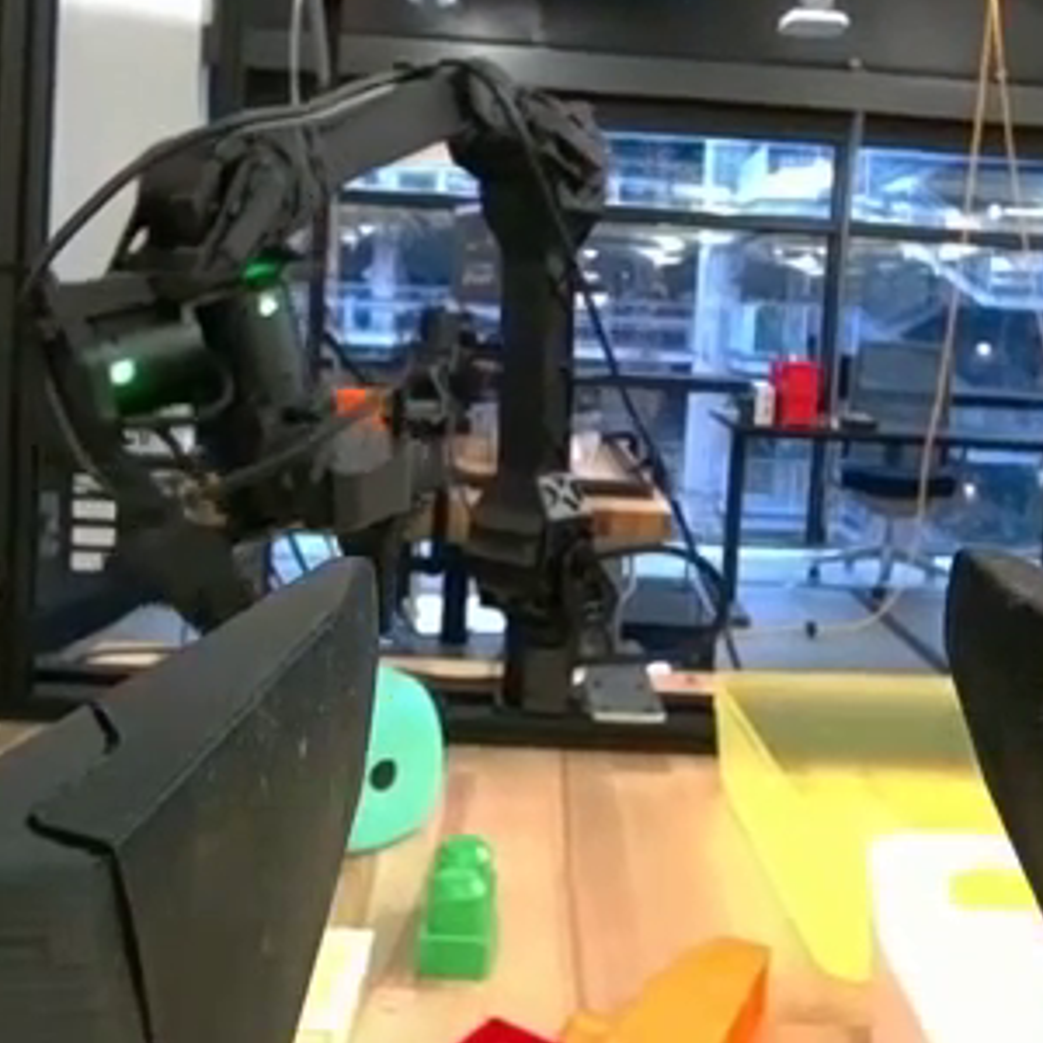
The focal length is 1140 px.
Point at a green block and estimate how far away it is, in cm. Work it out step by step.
Pixel: (460, 895)
Endpoints: (457, 839), (457, 978)
Apparent size = 978 - 839 = 139 px
Physical size: about 5.9 cm
Depth = focal length * physical size / apparent size = 1140 * 5.9 / 139 = 48.4 cm
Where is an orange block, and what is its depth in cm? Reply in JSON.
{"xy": [714, 992], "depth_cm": 43.8}
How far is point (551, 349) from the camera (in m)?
0.734
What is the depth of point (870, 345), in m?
4.307
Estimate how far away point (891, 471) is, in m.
4.299
